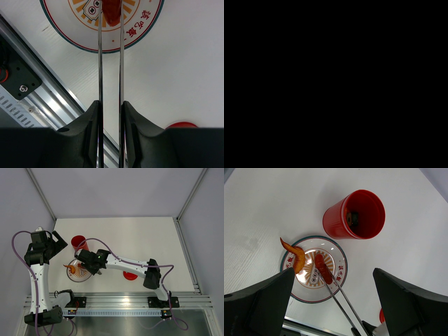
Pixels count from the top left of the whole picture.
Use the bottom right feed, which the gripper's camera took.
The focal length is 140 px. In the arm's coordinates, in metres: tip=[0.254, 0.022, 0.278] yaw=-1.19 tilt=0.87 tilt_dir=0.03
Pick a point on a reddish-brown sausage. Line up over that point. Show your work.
Reddish-brown sausage: at (322, 268)
Spot straight below the gripper: (301, 254)
Error right in the image ≈ 0.058 m
Error up in the image ≈ -0.040 m
Image right, in the arm's axes = (cos(yaw), sin(yaw)) = (cos(-1.19), sin(-1.19)) = (0.372, -0.928)
Image up, in the arm's axes = (-sin(yaw), cos(yaw)) = (0.928, 0.372)
Move = error right · image right + error up · image up = 0.058 · (0.372, -0.928) + (-0.040) · (0.928, 0.372) = (-0.016, -0.069) m
Goal = tip + move = (0.254, 0.022) + (-0.016, -0.069) = (0.238, -0.047) m
Length of the move = √((-0.016)² + (-0.069)²) = 0.071 m
Lined up already (within 0.02 m)? 0.071 ≥ 0.02, so no
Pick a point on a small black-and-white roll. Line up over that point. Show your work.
Small black-and-white roll: at (353, 218)
Spot straight below the gripper: (301, 254)
Error right in the image ≈ 0.147 m
Error up in the image ≈ 0.107 m
Image right, in the arm's axes = (cos(yaw), sin(yaw)) = (cos(-1.19), sin(-1.19)) = (0.372, -0.928)
Image up, in the arm's axes = (-sin(yaw), cos(yaw)) = (0.928, 0.372)
Move = error right · image right + error up · image up = 0.147 · (0.372, -0.928) + 0.107 · (0.928, 0.372) = (0.154, -0.097) m
Goal = tip + move = (0.254, 0.022) + (0.154, -0.097) = (0.408, -0.075) m
Length of the move = √(0.154² + (-0.097)²) = 0.182 m
Lined up already (within 0.02 m)? 0.182 ≥ 0.02, so no
